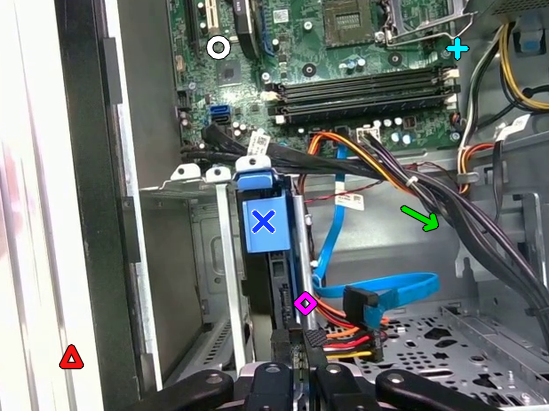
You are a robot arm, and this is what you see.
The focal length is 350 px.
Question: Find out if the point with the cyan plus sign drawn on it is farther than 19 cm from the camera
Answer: Yes

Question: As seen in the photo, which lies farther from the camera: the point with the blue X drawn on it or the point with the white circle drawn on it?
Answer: The point with the white circle drawn on it

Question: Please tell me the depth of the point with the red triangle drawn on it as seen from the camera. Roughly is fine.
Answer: 35 cm

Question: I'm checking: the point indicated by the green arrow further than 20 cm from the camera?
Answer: Yes

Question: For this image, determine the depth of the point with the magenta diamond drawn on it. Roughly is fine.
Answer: 18 cm

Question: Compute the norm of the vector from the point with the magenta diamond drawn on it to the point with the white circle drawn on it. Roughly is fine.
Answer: 24 cm

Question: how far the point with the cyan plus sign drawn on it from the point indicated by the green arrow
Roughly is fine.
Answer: 16 cm

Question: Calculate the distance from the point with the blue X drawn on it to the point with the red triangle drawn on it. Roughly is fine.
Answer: 30 cm

